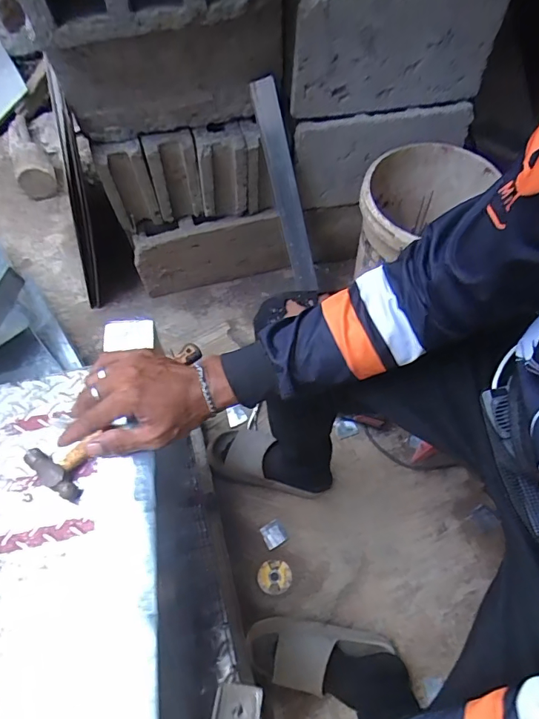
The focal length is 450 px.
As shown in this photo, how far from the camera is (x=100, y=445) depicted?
1.328 ft

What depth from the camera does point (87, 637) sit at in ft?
1.849

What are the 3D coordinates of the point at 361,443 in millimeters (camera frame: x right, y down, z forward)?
(216, 202, 1022)

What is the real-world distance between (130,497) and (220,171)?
70.9 cm

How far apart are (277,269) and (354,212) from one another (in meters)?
0.253

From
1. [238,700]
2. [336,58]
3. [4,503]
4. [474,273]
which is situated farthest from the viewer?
[336,58]

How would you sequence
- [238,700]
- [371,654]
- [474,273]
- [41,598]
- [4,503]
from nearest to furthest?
[474,273] → [238,700] → [41,598] → [4,503] → [371,654]

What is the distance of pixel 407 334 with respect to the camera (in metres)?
0.426

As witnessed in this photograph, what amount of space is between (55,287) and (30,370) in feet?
1.112

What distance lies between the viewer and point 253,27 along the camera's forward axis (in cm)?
84.9

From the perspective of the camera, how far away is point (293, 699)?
29.01 inches

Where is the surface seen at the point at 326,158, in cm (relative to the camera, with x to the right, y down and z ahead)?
(13.0, -43.5, 105.1)

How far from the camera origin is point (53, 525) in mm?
636

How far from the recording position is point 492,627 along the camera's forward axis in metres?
0.413

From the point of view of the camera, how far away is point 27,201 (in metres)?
1.475

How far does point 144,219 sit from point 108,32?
395mm

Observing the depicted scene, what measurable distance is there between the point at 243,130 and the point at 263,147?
0.180 feet

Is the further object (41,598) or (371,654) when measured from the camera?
(371,654)

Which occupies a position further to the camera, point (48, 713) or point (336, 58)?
point (336, 58)

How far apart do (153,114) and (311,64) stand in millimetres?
315

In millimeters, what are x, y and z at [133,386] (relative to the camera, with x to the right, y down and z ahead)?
(-120, 27, 403)

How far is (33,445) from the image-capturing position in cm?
70.2

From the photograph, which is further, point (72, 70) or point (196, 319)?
point (196, 319)
